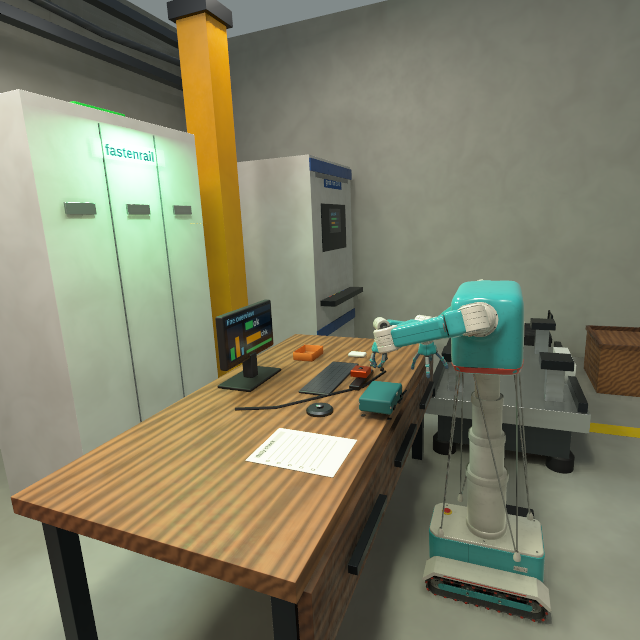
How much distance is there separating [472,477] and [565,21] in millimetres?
4733

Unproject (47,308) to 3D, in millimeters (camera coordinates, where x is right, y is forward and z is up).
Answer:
(-1382, 2212, 58)

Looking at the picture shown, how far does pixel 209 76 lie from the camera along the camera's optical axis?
3.42 m

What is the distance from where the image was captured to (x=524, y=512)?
2.39 meters

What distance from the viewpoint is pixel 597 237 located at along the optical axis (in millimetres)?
4611

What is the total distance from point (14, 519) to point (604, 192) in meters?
5.67

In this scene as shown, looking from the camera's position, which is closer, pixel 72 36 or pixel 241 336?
pixel 241 336

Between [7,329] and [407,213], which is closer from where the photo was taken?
[7,329]

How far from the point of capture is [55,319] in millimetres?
2207

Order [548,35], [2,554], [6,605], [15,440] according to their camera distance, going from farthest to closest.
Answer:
[548,35]
[15,440]
[2,554]
[6,605]

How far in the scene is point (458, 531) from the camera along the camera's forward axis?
1940 mm

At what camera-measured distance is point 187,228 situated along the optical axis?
3.06 m

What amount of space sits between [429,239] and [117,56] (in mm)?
3767

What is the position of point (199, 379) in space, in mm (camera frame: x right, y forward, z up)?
(-900, 3257, -444)

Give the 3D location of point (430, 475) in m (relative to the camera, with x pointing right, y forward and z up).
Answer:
(0.706, 2.787, -0.994)

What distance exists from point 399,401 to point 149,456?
0.99 metres

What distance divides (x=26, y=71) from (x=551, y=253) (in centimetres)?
534.5

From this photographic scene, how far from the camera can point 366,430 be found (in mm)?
1716

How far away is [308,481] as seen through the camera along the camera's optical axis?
4.573 feet

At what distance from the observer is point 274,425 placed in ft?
5.88

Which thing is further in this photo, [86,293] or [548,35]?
[548,35]

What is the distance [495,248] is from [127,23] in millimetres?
4712

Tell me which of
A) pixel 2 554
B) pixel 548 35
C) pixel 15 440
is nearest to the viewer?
pixel 2 554
